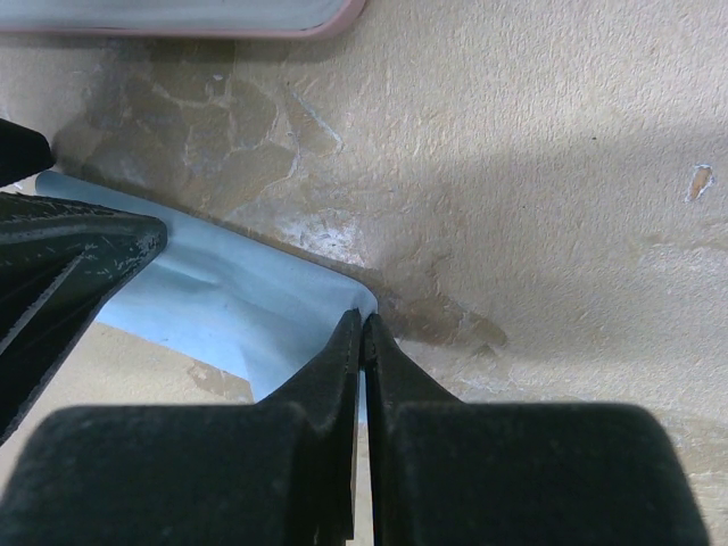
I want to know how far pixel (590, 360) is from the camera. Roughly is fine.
14 cm
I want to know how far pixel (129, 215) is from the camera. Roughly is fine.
13 cm
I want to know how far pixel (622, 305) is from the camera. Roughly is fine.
13 cm
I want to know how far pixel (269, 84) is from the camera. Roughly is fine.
13 cm
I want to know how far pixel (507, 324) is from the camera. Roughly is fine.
14 cm
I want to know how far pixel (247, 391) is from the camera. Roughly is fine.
18 cm
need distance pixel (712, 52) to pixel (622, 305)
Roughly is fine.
7 cm
